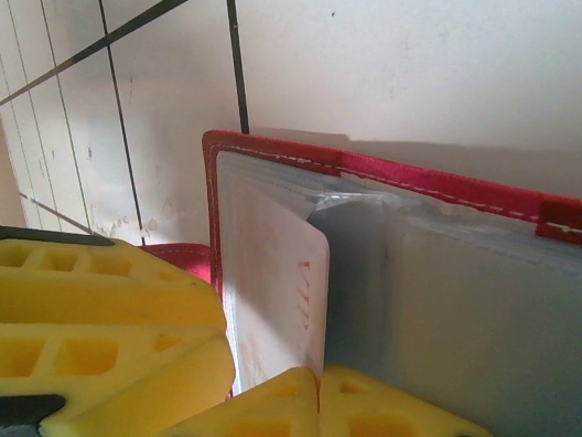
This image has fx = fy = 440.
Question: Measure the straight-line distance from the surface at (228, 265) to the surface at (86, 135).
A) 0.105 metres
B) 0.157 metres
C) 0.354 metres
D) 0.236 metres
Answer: B

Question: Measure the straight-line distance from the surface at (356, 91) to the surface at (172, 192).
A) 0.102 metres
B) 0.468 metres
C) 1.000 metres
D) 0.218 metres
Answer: A

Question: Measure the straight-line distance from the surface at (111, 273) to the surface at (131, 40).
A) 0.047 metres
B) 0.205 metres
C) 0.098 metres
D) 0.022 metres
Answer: C

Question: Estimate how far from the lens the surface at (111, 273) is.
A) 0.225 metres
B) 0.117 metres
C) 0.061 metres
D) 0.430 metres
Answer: B

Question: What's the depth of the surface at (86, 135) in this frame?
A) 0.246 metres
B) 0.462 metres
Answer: A

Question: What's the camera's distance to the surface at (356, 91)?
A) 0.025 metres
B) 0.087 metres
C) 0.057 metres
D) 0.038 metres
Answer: B

